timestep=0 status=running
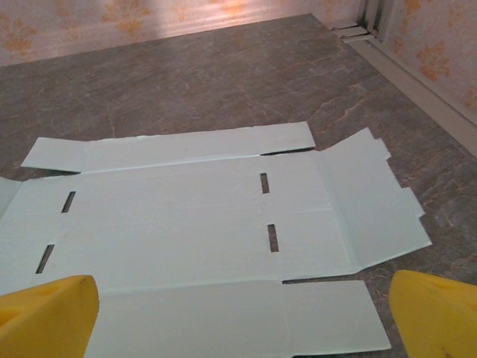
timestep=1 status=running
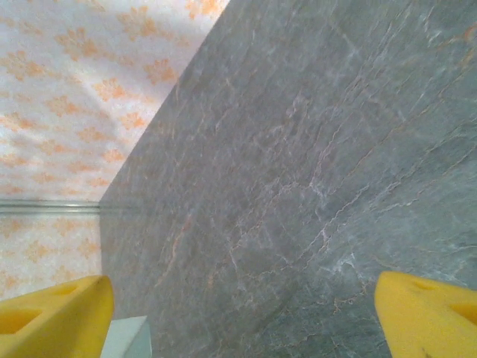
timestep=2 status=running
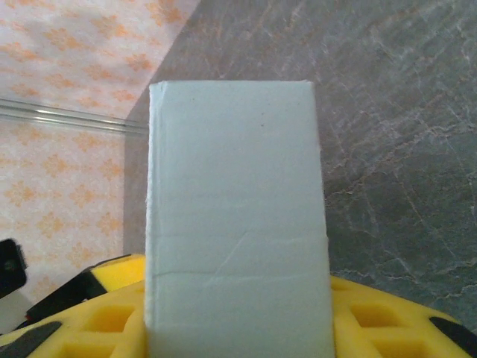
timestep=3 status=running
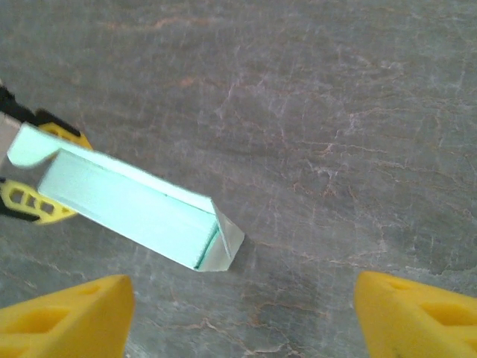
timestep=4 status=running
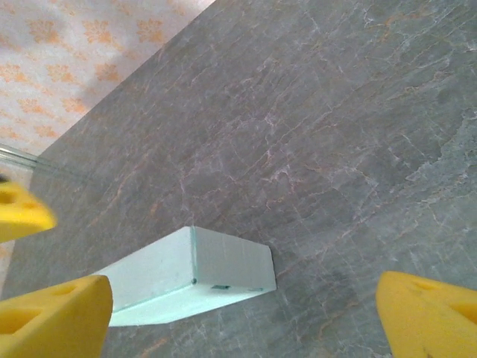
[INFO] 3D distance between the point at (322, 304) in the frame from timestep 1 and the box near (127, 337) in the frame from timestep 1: 6.6 inches
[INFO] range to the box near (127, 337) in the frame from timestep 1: 9.6 inches
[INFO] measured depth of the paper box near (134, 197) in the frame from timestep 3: 8.5 inches
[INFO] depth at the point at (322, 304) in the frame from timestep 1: 9.9 inches
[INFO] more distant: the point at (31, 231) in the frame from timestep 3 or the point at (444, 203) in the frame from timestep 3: the point at (31, 231) in the frame from timestep 3
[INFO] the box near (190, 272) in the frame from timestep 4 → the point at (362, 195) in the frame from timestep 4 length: 6.0 inches
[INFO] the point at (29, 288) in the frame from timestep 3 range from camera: 12.2 inches
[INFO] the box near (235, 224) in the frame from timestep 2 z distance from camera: 2.6 inches
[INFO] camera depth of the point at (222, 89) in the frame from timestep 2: 2.8 inches
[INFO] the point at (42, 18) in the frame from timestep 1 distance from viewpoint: 14.7 inches
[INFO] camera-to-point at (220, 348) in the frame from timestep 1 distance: 14.1 inches
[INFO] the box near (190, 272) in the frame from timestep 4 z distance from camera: 7.6 inches
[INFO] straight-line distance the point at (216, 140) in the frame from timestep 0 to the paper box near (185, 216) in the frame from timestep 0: 3.1 inches
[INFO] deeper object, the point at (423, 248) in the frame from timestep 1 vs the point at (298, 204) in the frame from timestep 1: the point at (298, 204) in the frame from timestep 1
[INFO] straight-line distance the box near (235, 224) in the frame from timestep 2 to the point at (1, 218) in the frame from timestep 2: 30.1 inches
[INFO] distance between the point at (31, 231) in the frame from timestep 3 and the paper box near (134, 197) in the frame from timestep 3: 8.1 inches
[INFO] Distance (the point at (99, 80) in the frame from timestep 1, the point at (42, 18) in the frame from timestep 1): 4.6 inches
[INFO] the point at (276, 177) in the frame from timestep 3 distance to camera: 12.4 inches
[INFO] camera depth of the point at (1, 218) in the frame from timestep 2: 24.5 inches
